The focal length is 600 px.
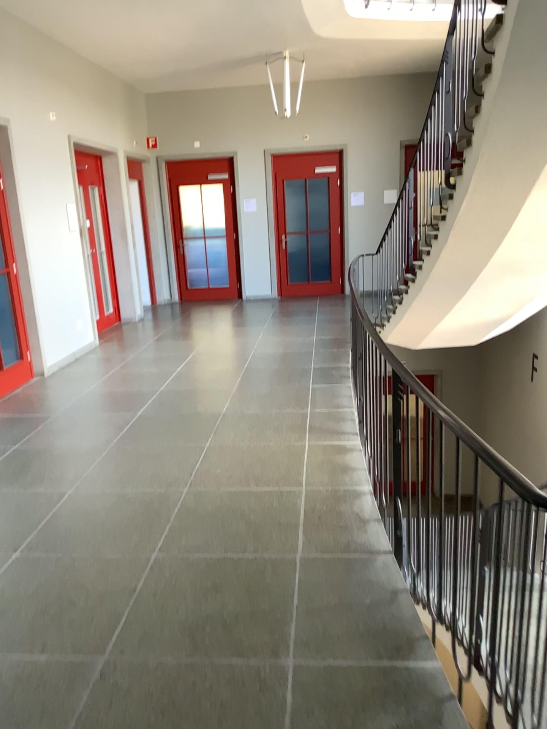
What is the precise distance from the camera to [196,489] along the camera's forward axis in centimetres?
350

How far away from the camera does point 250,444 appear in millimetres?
4137

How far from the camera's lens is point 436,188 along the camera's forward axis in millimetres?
4527

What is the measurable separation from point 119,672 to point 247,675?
1.49 ft

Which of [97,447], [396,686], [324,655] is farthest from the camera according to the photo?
[97,447]

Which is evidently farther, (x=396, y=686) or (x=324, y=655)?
(x=324, y=655)

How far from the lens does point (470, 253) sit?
4773 mm

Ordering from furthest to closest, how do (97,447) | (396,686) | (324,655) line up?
(97,447) > (324,655) > (396,686)

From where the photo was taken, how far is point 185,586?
2.59 meters

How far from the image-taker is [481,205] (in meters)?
4.18

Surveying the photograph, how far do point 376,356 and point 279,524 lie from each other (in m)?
1.07

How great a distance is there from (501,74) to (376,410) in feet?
6.12

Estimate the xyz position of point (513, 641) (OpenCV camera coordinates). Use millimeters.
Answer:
(865, 1023, 2172)

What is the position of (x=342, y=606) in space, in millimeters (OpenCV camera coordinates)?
(279, 1005, 2424)

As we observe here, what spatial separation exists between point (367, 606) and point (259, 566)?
53 cm

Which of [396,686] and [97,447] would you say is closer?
[396,686]

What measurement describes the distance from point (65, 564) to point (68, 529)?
1.05ft

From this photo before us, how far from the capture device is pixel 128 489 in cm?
352

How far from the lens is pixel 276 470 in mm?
3736

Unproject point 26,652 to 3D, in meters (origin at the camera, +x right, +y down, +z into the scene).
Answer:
(-0.92, 1.10, 2.25)

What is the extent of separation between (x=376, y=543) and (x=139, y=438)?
6.69 ft

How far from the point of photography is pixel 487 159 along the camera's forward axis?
3729mm
